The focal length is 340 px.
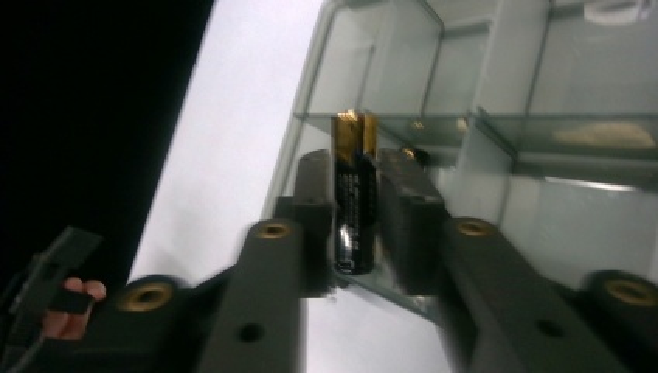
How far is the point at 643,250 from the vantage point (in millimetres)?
101

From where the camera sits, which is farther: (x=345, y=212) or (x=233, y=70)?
(x=233, y=70)

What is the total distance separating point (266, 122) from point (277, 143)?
0.099ft

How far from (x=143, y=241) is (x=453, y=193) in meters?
0.430

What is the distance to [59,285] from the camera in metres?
0.265

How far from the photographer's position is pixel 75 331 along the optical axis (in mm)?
276

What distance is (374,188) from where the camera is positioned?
0.310 feet

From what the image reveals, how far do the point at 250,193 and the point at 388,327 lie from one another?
15.5 centimetres

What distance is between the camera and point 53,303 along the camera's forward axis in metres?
0.261

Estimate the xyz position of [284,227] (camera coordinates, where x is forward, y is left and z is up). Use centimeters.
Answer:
(7.3, 0.9, -0.9)

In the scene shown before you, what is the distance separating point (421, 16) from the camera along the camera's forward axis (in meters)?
0.156

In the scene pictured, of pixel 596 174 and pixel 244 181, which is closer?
pixel 596 174

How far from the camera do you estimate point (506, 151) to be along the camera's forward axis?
0.126 m

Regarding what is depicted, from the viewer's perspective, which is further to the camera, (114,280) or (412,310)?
(114,280)

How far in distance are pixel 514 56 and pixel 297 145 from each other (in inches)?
4.06

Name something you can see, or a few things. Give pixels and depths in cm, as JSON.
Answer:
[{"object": "black-and-gold battery", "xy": [353, 210], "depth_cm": 9.5}]

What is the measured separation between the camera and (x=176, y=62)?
17.08 inches

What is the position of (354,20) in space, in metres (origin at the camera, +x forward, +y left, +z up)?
(0.187, -0.015, 0.092)
